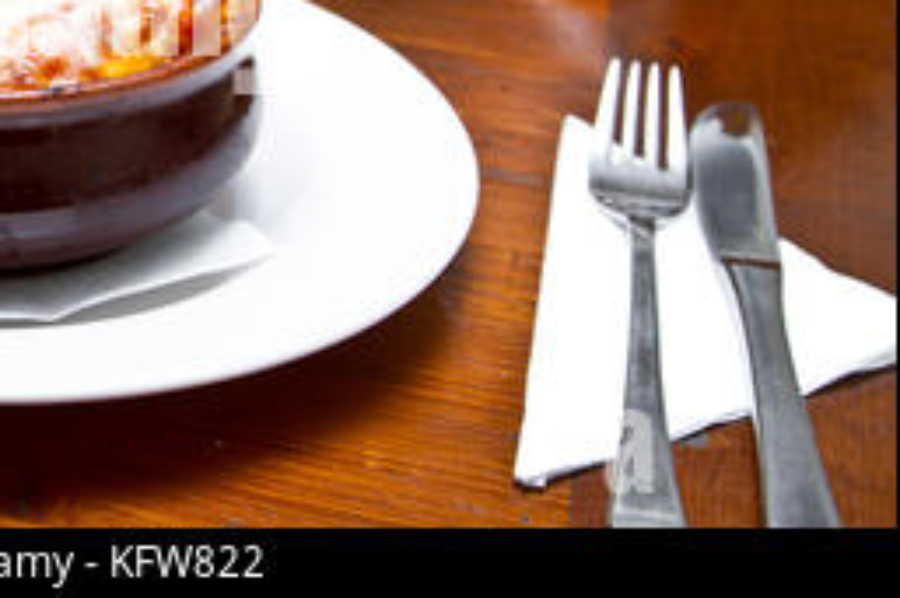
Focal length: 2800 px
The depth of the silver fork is 765mm.
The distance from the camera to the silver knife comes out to 708mm.
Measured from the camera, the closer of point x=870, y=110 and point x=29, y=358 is point x=29, y=358.
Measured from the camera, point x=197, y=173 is 705mm away.
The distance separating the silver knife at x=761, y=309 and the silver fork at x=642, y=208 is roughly 64mm.
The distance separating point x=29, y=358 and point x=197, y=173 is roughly 80mm.
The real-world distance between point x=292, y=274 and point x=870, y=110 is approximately 268mm.
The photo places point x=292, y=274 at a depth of 700mm.
